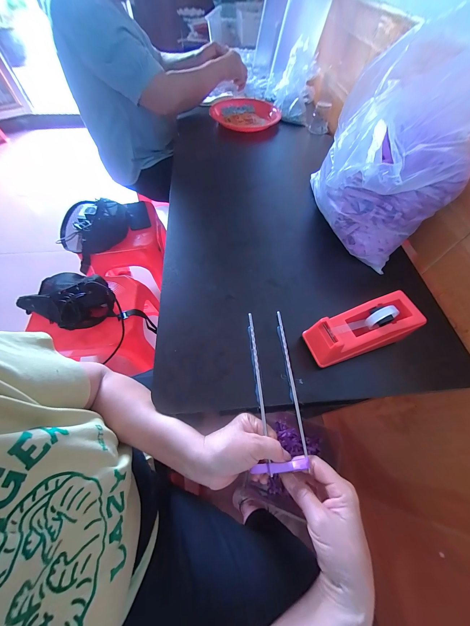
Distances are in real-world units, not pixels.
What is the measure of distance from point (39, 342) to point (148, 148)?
3.156ft

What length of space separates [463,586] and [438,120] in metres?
0.835

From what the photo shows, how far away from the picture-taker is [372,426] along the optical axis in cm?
65.0

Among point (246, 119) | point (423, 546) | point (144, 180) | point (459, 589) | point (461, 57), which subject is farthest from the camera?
point (144, 180)

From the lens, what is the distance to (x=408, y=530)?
55.1 centimetres

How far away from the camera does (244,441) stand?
26.5 cm

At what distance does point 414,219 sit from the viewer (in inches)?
15.51

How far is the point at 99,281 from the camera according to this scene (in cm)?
65.5

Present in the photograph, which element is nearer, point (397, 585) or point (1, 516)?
point (1, 516)

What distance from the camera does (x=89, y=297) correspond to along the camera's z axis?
647 millimetres

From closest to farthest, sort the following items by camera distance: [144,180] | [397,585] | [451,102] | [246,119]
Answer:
1. [451,102]
2. [397,585]
3. [246,119]
4. [144,180]

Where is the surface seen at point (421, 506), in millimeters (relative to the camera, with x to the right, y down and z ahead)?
(418, 434, 509)

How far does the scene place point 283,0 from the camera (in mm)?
876

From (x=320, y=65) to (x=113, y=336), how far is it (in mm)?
1192

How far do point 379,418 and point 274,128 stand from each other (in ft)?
3.231

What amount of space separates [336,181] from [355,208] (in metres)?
0.094

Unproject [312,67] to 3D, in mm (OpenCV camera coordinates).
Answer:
(277, -879, 810)

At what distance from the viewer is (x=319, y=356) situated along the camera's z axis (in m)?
0.329

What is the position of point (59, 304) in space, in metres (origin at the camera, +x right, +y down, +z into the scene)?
(-0.492, -0.024, 0.634)

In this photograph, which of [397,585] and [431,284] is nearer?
[431,284]

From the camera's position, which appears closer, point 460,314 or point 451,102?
point 451,102

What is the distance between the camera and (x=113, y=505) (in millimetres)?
244

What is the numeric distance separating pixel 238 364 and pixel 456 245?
0.439m
